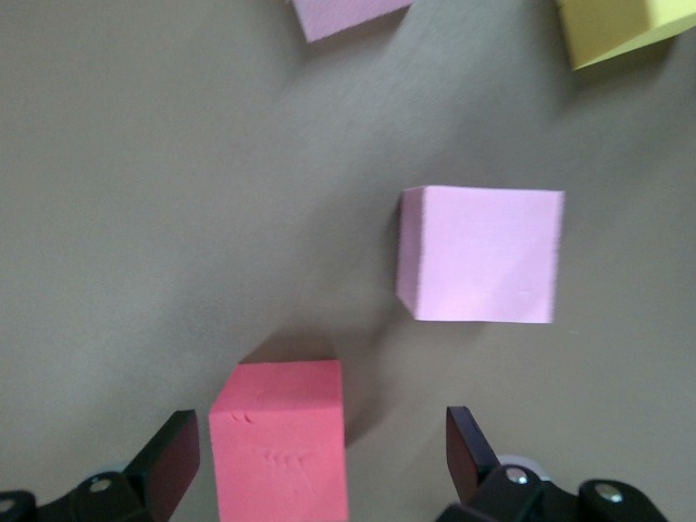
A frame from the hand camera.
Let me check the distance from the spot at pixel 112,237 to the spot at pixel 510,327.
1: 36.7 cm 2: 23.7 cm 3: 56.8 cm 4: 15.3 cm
2
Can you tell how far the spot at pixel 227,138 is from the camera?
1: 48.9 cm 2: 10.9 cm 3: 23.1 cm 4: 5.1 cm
3
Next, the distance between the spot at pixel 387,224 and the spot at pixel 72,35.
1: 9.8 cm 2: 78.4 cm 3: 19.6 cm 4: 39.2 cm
3
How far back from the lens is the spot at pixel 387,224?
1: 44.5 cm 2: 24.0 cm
2
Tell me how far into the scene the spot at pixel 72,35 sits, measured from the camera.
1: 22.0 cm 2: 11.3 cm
1
